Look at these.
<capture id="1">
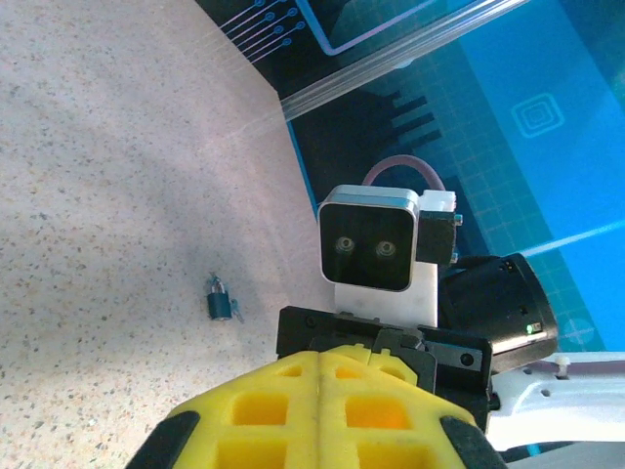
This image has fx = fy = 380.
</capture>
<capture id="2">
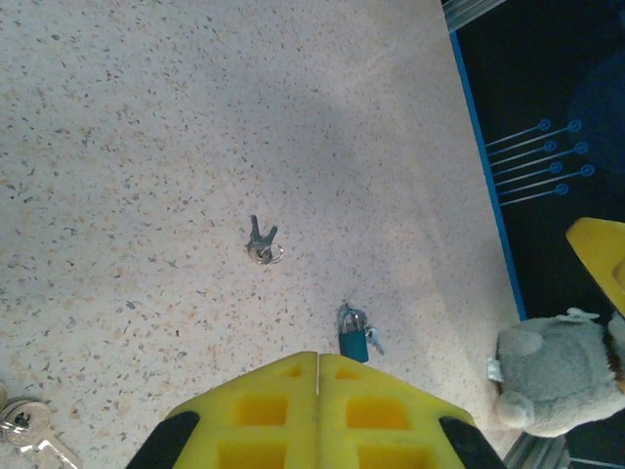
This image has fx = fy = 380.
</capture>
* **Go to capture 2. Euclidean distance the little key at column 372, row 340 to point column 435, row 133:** 32.2 centimeters.
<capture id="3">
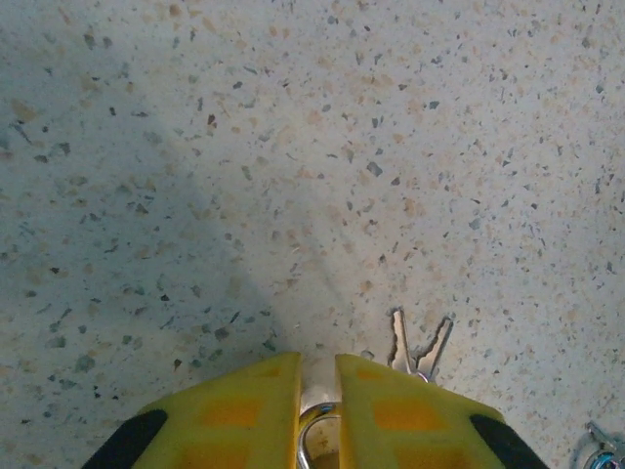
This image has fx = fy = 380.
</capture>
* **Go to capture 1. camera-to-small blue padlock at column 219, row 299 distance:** 36.1 centimeters.
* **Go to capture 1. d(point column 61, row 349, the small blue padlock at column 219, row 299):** 15.6 centimeters.
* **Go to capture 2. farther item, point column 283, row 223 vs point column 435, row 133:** Point column 435, row 133.
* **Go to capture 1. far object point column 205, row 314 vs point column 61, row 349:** Point column 205, row 314.
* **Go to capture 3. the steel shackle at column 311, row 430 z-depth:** 10.2 centimeters.
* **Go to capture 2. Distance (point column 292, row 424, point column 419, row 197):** 40.6 centimeters.
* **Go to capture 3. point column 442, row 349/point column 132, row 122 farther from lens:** Point column 442, row 349.
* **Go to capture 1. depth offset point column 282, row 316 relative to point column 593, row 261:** -47.6 centimeters.
